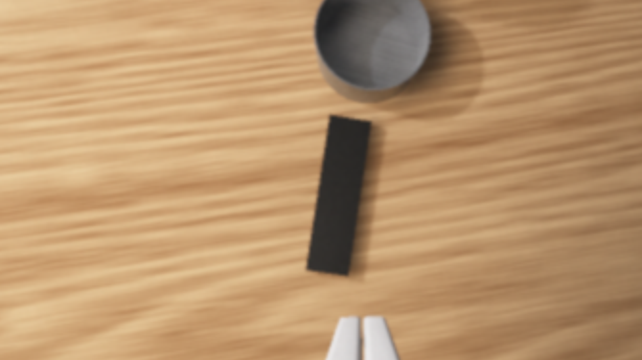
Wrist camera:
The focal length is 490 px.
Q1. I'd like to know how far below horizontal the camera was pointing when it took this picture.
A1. 85 degrees.

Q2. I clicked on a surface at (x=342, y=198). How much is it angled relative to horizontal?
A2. 0 degrees.

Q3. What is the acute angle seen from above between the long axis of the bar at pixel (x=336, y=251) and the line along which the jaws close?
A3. 81 degrees.

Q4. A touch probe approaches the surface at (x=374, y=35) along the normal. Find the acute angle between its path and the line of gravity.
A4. 0 degrees.

